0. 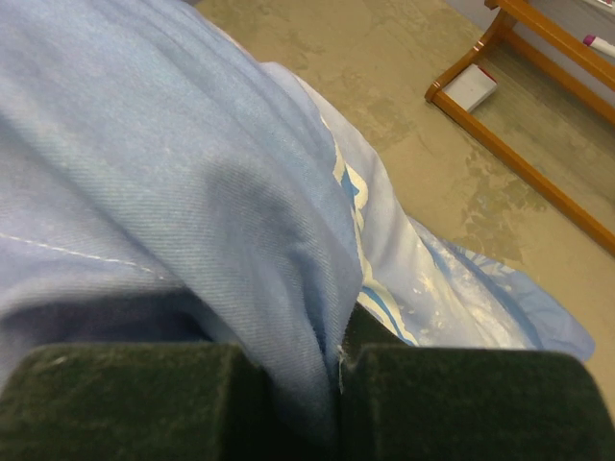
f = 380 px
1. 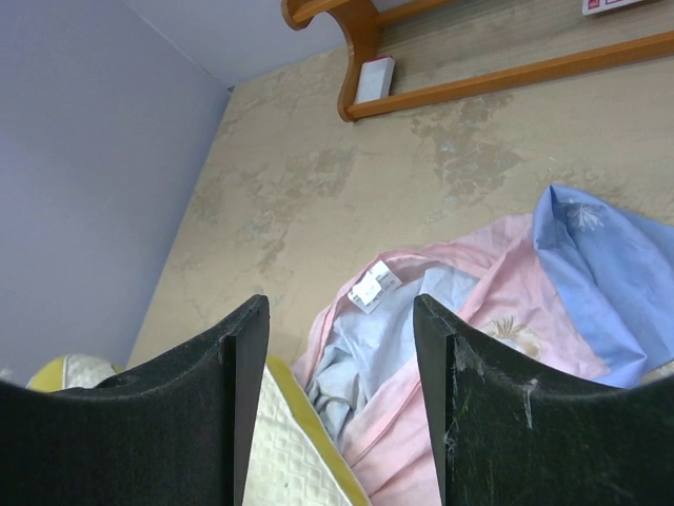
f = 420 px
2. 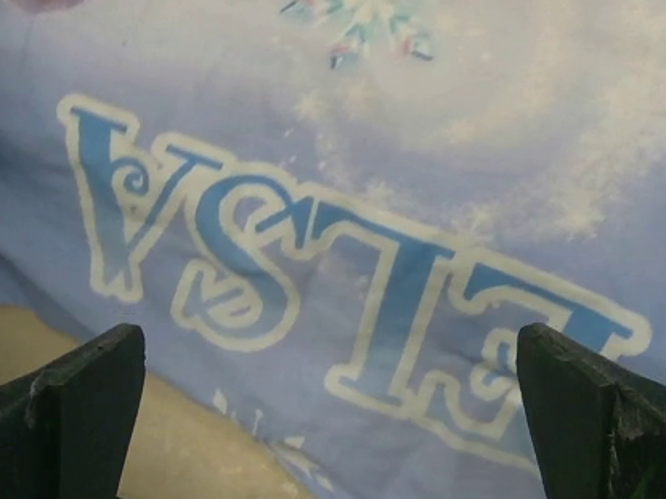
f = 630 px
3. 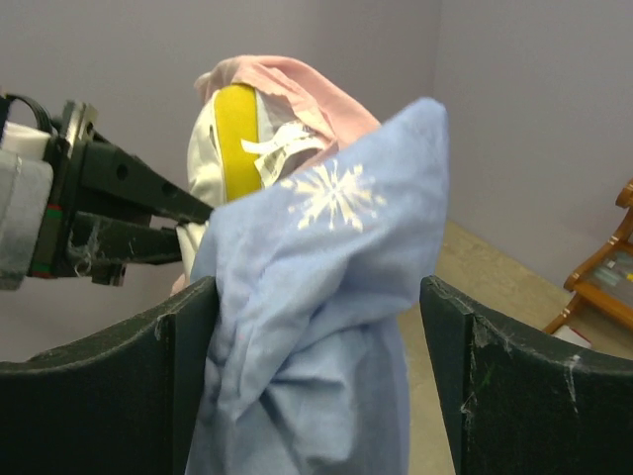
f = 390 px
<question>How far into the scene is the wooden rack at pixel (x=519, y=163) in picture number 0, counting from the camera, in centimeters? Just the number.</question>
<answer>50.8</answer>
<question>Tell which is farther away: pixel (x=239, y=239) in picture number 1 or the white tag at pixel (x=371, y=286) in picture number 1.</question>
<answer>pixel (x=239, y=239) in picture number 1</answer>
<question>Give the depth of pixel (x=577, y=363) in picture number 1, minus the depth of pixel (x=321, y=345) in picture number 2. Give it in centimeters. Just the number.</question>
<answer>8.7</answer>
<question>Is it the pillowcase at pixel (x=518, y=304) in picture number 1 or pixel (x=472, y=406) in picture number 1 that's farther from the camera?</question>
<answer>pillowcase at pixel (x=518, y=304) in picture number 1</answer>
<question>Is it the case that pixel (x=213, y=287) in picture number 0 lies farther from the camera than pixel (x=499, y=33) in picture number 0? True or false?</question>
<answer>false</answer>
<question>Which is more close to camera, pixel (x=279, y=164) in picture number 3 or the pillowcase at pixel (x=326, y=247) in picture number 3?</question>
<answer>pillowcase at pixel (x=326, y=247) in picture number 3</answer>
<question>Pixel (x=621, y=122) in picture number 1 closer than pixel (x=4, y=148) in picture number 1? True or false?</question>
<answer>true</answer>
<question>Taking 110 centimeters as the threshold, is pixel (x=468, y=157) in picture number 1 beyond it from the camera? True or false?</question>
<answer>false</answer>
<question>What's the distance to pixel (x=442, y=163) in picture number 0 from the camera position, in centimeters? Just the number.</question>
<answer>52.8</answer>
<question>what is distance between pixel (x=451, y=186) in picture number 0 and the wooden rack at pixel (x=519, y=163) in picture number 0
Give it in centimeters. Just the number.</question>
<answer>9.6</answer>
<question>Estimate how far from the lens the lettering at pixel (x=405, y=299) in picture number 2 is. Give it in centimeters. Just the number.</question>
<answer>22.8</answer>
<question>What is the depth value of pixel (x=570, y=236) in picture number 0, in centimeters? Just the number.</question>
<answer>50.1</answer>
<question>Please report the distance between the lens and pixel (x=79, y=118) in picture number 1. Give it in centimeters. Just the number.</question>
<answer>69.2</answer>
